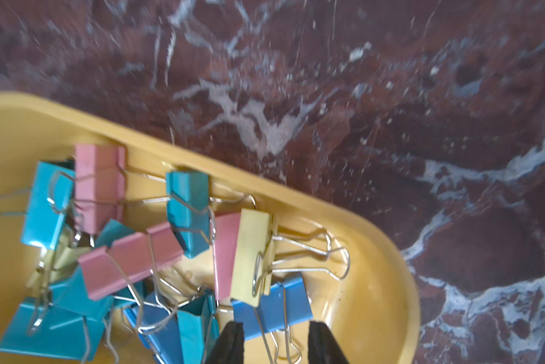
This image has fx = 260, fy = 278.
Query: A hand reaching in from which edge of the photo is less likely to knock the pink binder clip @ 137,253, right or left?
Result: right
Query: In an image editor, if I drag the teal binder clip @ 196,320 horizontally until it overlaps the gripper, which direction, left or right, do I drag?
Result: right
